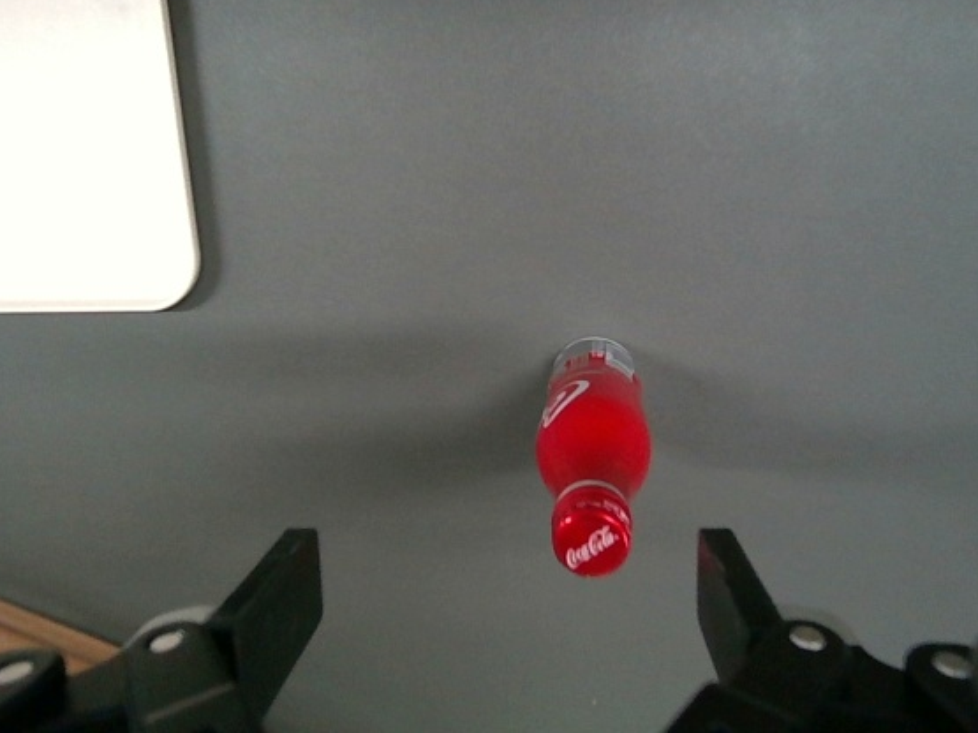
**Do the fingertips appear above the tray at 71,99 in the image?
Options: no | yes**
no

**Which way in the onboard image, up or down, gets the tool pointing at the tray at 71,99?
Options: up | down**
up

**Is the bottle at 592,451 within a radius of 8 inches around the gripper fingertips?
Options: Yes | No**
Yes

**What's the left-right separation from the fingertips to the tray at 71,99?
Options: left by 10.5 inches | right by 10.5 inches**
left by 10.5 inches

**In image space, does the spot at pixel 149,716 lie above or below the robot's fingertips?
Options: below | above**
below

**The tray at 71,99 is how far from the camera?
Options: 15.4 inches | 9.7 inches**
15.4 inches

